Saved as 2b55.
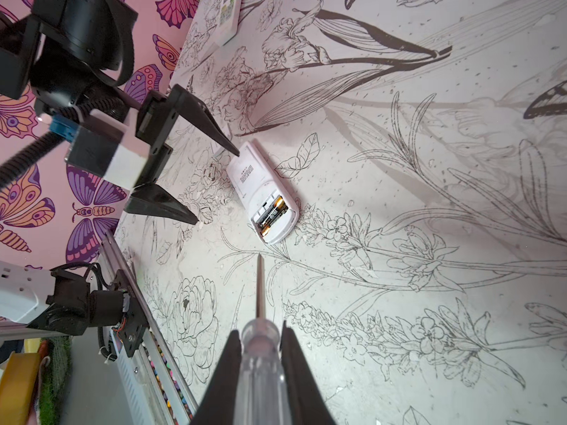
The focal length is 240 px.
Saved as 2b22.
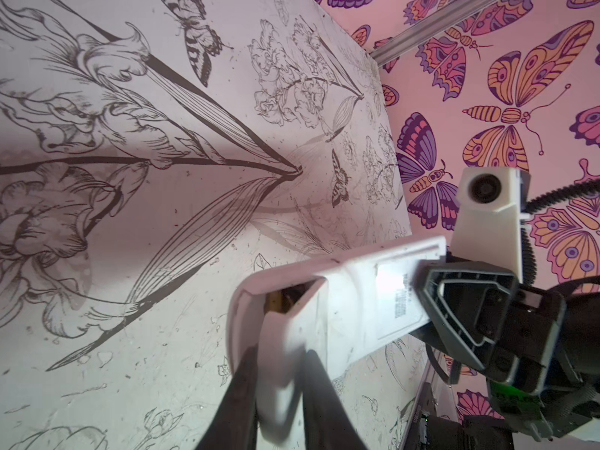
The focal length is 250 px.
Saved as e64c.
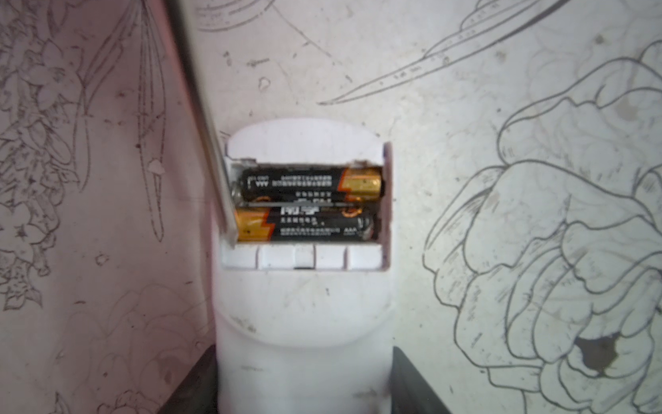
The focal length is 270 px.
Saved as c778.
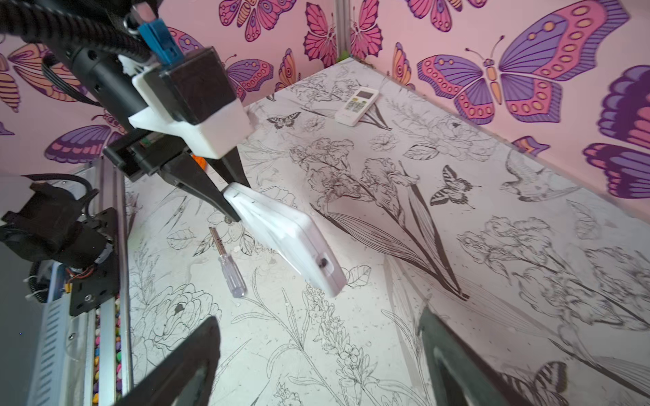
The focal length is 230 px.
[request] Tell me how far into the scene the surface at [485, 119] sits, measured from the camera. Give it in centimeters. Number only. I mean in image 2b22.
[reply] 62.4
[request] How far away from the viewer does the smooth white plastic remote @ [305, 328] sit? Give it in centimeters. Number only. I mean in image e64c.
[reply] 7.6
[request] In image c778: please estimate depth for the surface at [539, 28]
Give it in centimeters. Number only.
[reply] 36.4
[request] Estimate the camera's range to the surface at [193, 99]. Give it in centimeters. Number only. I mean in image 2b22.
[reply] 20.5
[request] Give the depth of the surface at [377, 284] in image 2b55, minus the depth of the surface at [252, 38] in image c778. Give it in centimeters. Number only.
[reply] -40.6
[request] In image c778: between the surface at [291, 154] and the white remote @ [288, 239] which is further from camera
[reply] surface at [291, 154]
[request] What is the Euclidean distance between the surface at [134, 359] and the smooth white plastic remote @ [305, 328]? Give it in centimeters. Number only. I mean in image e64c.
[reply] 6.9
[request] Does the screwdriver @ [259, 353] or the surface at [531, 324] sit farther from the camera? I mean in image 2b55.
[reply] surface at [531, 324]
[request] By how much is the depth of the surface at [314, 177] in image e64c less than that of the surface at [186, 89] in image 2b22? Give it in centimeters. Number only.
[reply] 12.0
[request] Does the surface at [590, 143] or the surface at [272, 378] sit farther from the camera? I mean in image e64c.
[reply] surface at [590, 143]
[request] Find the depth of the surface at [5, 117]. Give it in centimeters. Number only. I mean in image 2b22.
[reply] 11.4
